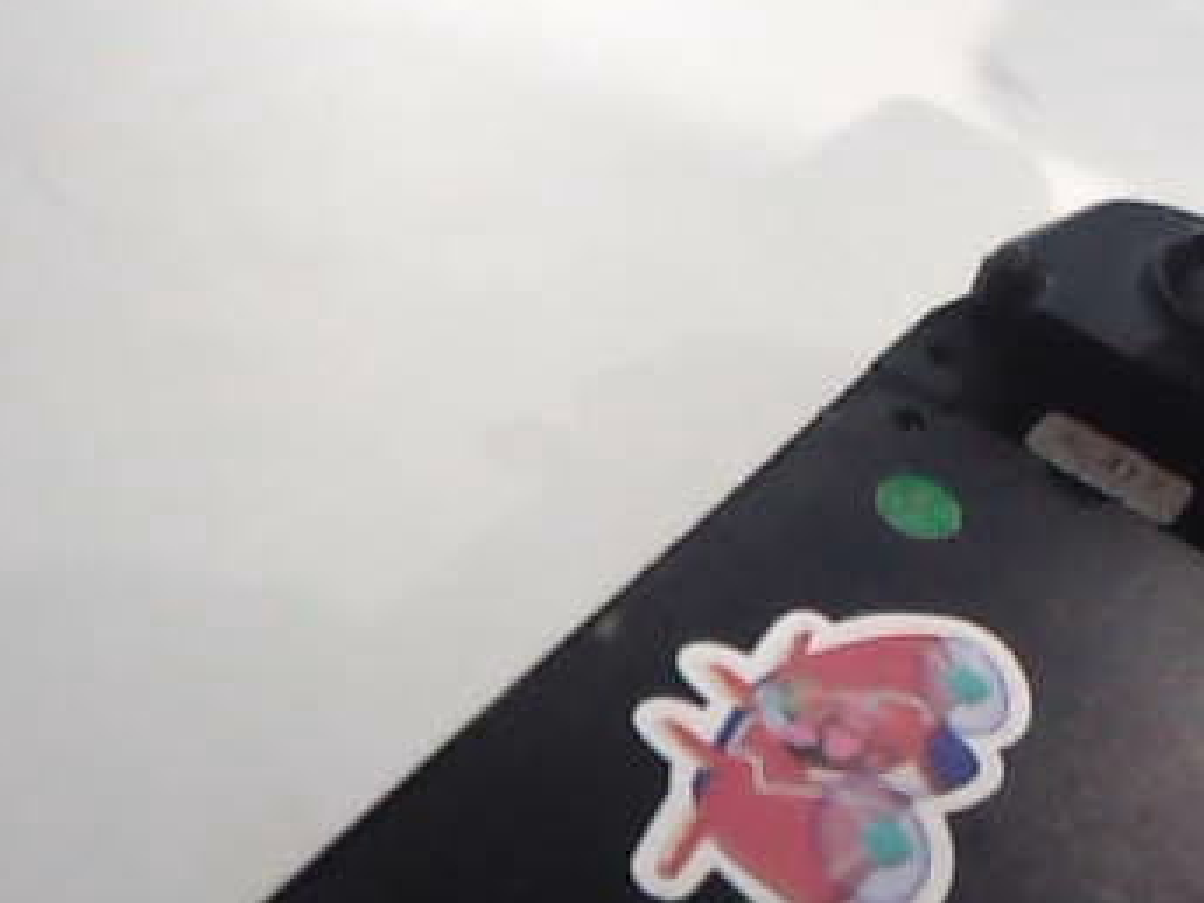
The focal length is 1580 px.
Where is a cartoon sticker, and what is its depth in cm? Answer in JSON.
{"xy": [827, 750], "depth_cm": 15.8}
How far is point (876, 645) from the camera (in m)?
0.17
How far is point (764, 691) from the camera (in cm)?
16.1
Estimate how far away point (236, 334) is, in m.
0.21
